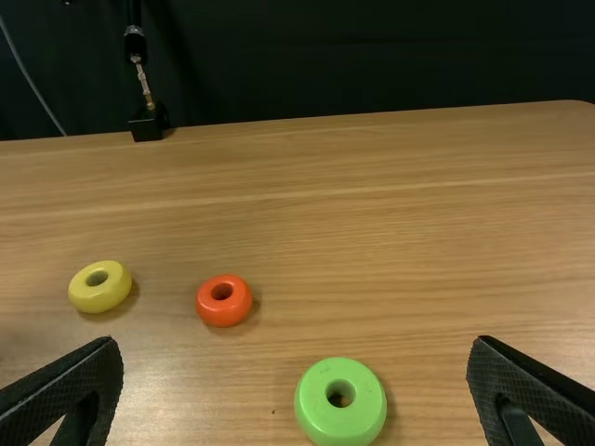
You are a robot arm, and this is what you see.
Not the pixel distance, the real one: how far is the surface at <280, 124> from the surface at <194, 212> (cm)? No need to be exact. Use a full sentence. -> As the crow flies, the surface at <280, 124> to the surface at <194, 212> is 25 centimeters.
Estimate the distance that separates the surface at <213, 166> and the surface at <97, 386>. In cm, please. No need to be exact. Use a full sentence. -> Measured point to point, the surface at <213, 166> and the surface at <97, 386> are 42 centimeters apart.
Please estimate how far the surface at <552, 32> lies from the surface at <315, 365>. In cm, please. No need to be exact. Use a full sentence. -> The surface at <315, 365> lies at a distance from the surface at <552, 32> of about 68 centimeters.
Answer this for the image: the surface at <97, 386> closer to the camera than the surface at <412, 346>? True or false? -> True
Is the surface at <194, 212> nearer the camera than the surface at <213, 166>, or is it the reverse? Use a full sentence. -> In the depth comparison of the surface at <194, 212> and the surface at <213, 166>, the closer one is the surface at <194, 212>.
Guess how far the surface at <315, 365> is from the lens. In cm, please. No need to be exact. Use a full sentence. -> The distance from the camera to the surface at <315, 365> comes out to 22 centimeters.
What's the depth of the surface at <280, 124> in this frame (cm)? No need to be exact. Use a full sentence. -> The depth of the surface at <280, 124> is 59 centimeters.
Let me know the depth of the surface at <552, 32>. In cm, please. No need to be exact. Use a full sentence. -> The estimated depth of the surface at <552, 32> from the camera is 58 centimeters.
